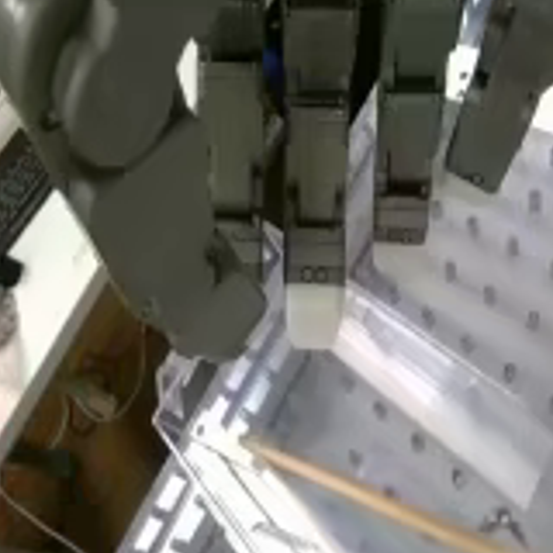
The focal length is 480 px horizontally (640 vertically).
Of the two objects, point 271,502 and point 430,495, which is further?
point 271,502

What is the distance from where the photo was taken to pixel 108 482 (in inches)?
54.16

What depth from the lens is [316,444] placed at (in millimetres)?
281

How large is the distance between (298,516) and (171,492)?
10.1cm

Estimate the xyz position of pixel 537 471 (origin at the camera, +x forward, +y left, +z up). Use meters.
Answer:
(0.217, -0.123, -0.069)

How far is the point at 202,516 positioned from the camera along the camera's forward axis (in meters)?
0.311

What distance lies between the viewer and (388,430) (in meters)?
0.261

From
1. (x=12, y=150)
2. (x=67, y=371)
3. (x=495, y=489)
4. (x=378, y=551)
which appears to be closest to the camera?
(x=495, y=489)

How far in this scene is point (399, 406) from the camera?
26.2 cm

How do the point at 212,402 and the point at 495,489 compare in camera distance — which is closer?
the point at 495,489

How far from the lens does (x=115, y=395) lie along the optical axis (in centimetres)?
147.5

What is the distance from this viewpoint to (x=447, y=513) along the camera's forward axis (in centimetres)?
23.1

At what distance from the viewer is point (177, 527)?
0.316 meters

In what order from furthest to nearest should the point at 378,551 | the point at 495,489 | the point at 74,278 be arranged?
the point at 74,278
the point at 378,551
the point at 495,489

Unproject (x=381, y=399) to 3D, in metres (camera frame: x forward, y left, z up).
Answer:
(0.269, -0.060, -0.053)

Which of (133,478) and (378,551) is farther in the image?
(133,478)

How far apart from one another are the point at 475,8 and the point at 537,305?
19.0 centimetres

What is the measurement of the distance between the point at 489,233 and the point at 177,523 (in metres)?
0.243

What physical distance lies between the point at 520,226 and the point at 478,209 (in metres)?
0.026

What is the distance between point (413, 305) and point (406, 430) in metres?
0.060

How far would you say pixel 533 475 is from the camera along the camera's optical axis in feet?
0.712

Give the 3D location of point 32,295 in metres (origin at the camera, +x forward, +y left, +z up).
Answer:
(0.600, 0.303, -0.018)

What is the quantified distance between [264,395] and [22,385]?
37.2cm
